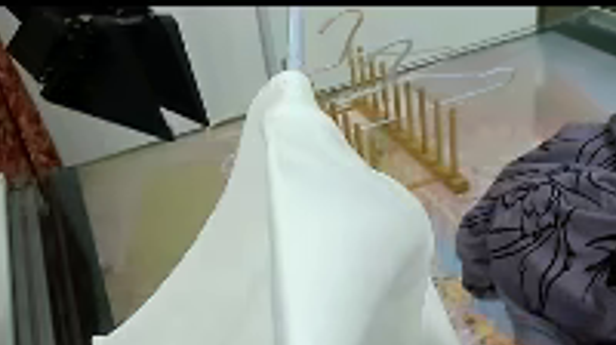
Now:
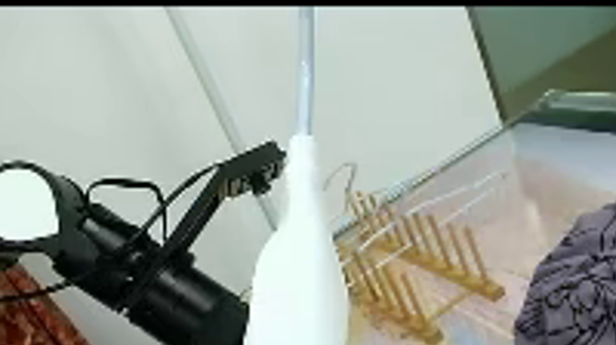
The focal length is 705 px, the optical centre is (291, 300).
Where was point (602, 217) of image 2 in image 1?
[589, 130]
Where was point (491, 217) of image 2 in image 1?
[485, 112]
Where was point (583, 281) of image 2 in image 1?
[543, 185]
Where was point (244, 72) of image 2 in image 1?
out of view
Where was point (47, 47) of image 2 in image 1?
out of view
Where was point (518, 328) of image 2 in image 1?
[466, 221]
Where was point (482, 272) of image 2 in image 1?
[453, 163]
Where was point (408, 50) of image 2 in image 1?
out of view
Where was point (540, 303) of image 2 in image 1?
[496, 201]
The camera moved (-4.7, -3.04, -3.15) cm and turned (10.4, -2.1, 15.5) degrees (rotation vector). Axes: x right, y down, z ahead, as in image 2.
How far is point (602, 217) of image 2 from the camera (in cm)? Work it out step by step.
Same point in image 1: (589, 130)
Lens distortion: small
With the camera's turn undone = (589, 130) rotated by (-10.4, 2.1, -15.5) degrees = (570, 184)
Shift in y = 184 - 217 = -33 px
Pixels from centre = 184 - 300 = -116 px
Depth = (focal length * move down - pixels from centre * move ahead) / shift = (705 * (-3.04) - (-116) * (-3.15)) / (-33) = (-2143.2 - 365.4) / (-33) = -2508.6 / (-33) = 76.0 cm
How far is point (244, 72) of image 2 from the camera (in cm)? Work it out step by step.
Same point in image 1: out of view, so can't triangulate
Depth ~ 123.8 cm
